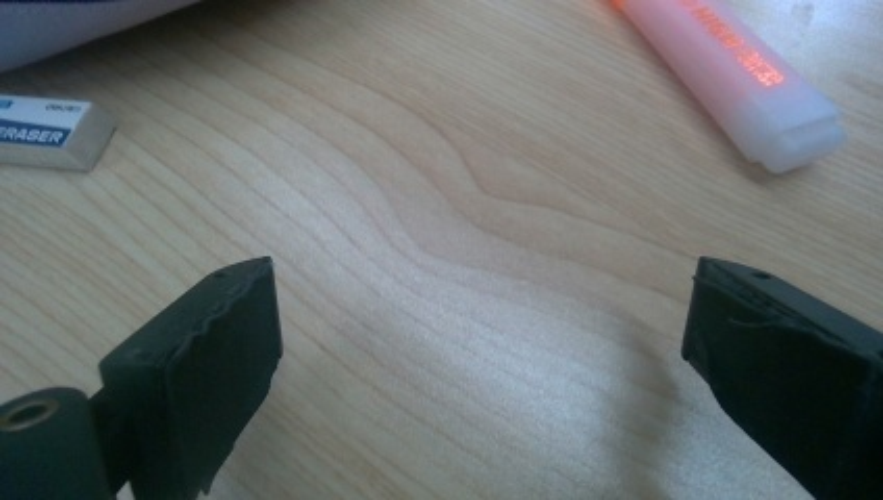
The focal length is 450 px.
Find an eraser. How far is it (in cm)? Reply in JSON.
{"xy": [57, 132], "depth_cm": 12.5}
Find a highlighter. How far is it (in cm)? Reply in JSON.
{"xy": [773, 115], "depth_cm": 12.2}
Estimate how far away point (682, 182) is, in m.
0.129
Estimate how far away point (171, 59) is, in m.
0.155
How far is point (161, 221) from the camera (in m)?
0.125
